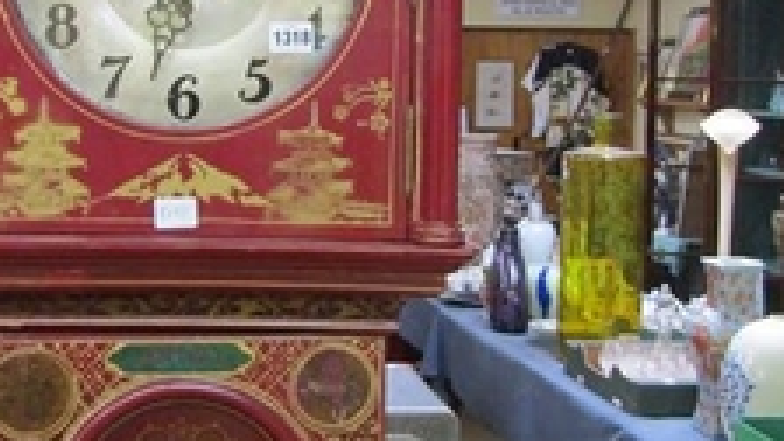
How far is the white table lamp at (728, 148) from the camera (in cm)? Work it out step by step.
Edges: (713, 111), (731, 256)
Real span ≈ 33.0 cm
Span in pixels = √((731 − 713)² + (256 − 111)²) = 146 px
Focal length ≈ 1330 px
Distance = focal length × real span ÷ span in pixels = 1330 × 33.0 ÷ 146 = 300.6 cm
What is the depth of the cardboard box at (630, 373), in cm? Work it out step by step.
Edges: (567, 372), (696, 373)
Real span ≈ 27.4 cm
Span in pixels = √((696 − 567)² + (373 − 372)²) = 129 px
Distance = focal length × real span ÷ span in pixels = 1330 × 27.4 ÷ 129 = 282.5 cm
